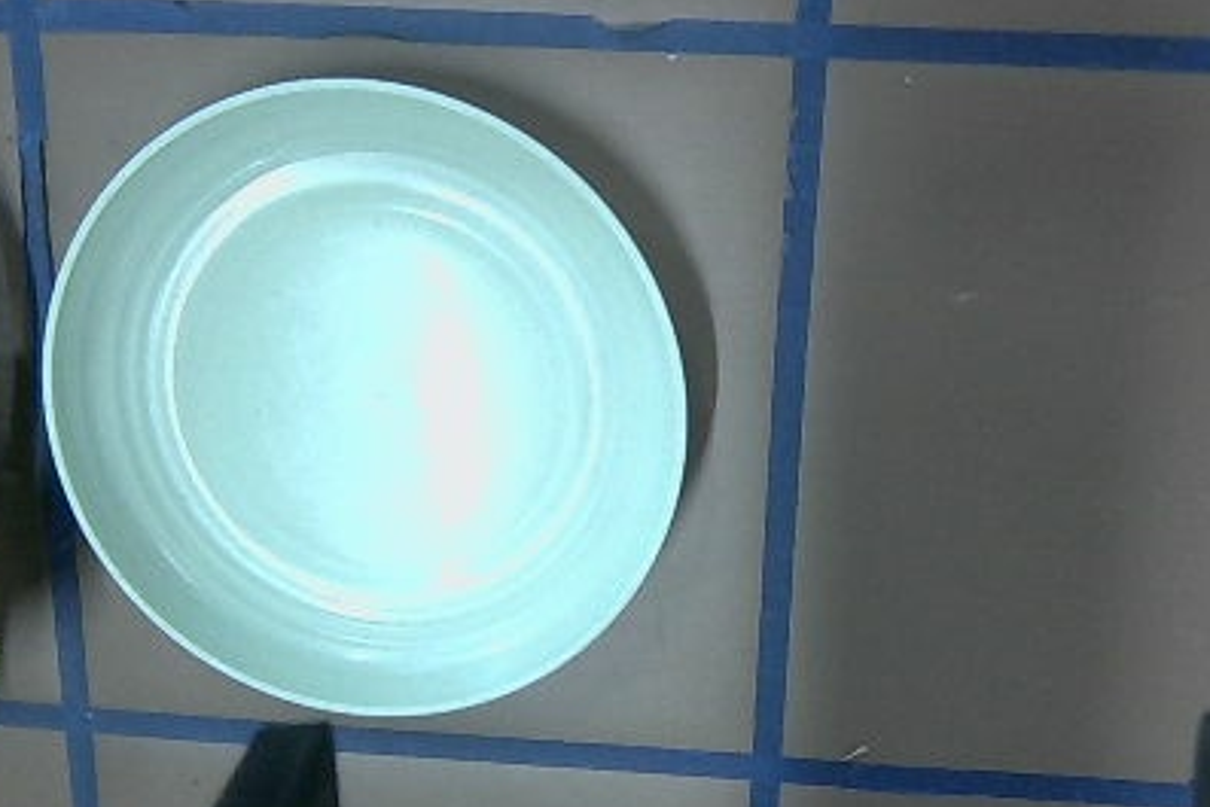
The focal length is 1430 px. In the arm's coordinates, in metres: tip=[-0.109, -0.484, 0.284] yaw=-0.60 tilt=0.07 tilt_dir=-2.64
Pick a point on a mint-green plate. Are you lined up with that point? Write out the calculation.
Mint-green plate: at (367, 394)
Going straight down, the gripper lands at: (749, 281)
Offset right in the picture ≈ -0.119 m
Offset up in the picture ≈ -0.034 m
Picture right, in the arm's axes = (cos(yaw), sin(yaw)) = (cos(-0.60), sin(-0.60)) = (0.825, -0.565)
Picture up, in the arm's axes = (-sin(yaw), cos(yaw)) = (0.565, 0.825)
Move = offset right * picture right + offset up * picture up = -0.119 * (0.825, -0.565) + (-0.034) * (0.565, 0.825) = (-0.117, 0.039) m
Goal = tip + move = (-0.109, -0.484) + (-0.117, 0.039) = (-0.226, -0.445) m
Distance to move = sqrt((-0.117)^2 + 0.039^2) = 0.123 m
Lined up (within 0.02 m)? 0.123 >= 0.02, so no
